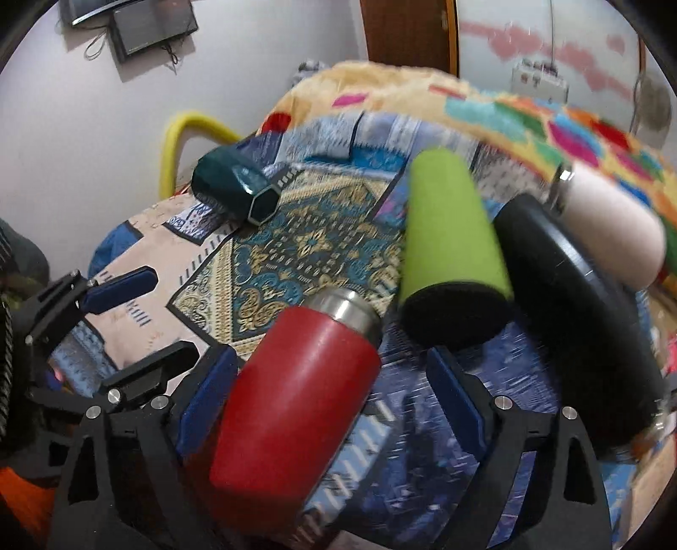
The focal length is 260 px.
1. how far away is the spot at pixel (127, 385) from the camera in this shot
Approximately 8.4 cm.
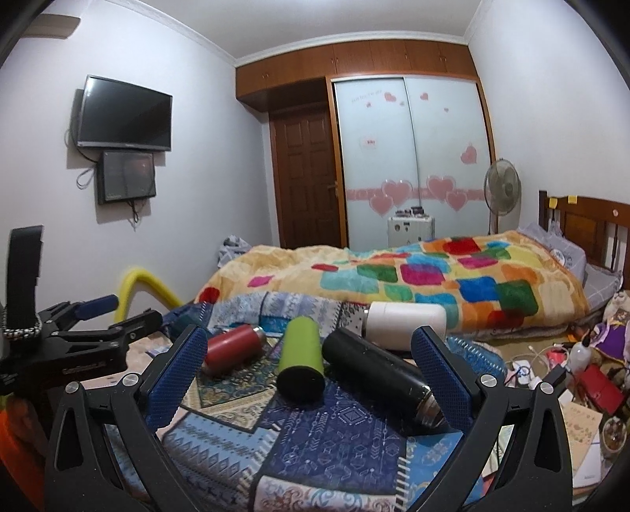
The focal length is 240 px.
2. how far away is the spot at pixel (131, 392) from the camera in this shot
Approximately 5.7 cm.
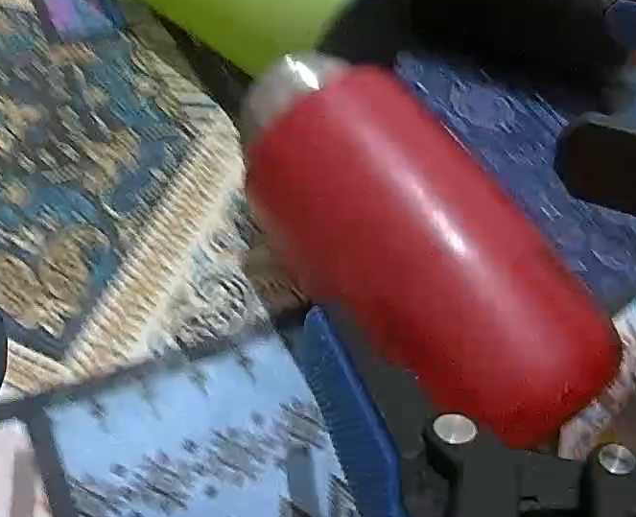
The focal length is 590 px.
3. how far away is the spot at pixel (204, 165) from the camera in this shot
Approximately 20.9 cm.
